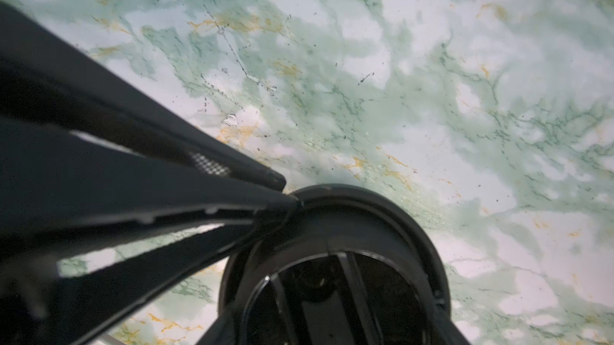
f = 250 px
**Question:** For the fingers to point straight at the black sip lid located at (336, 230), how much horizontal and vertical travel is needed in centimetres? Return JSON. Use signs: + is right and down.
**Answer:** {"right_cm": 0.4, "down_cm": -3.4}

